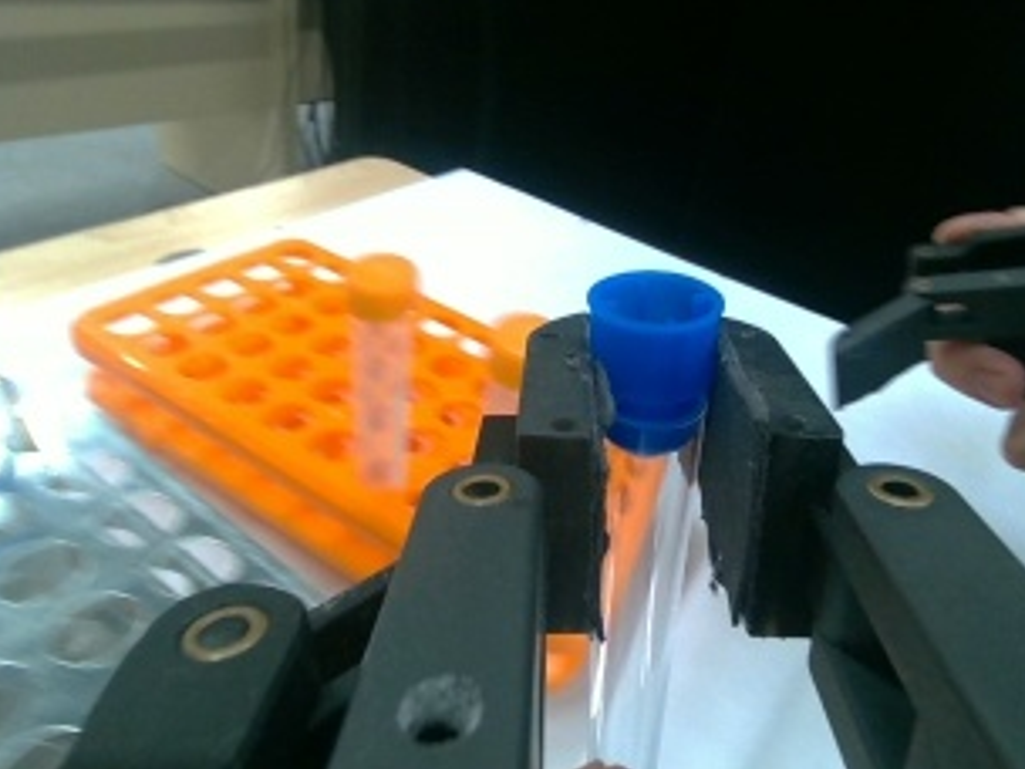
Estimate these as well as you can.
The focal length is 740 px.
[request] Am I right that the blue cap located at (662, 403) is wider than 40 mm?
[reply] no
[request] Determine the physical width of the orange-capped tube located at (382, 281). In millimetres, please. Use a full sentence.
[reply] The orange-capped tube located at (382, 281) has a width of 17 mm.
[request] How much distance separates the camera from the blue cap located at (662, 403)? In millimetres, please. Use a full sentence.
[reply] From where the picture was taken, the blue cap located at (662, 403) is about 100 mm away.
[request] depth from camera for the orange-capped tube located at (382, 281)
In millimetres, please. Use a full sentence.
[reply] Along the camera's viewing axis, the orange-capped tube located at (382, 281) is 198 mm out.
